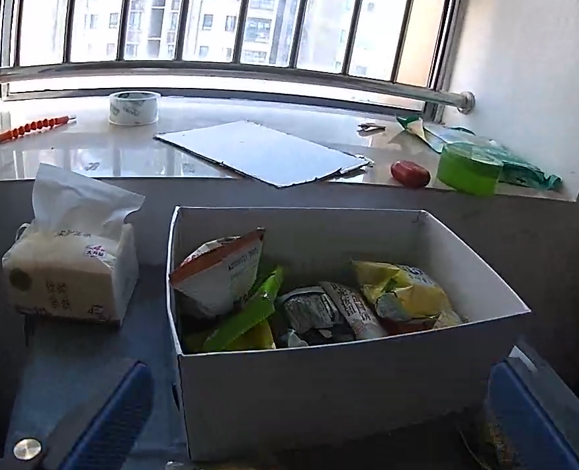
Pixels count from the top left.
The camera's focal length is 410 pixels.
Query: How far is point <137, 344> from me, looking through this camera?
[a] 0.142 m
[b] 0.231 m
[c] 0.377 m
Result: c
Query: Estimate depth: point <344, 426>.
[a] 0.420 m
[b] 0.295 m
Result: b
Query: Any idea how far point <185, 464> is from point <344, 426>?
[a] 0.229 m
[b] 0.129 m
Result: b
Query: How far does the camera sit from point <185, 464>?
[a] 0.032 m
[b] 0.271 m
[c] 0.066 m
[d] 0.133 m
Result: b
Query: If you measured straight from point <388, 152> to point <445, 75> with a ruler, what would you get?
[a] 1.055 m
[b] 0.505 m
Result: b
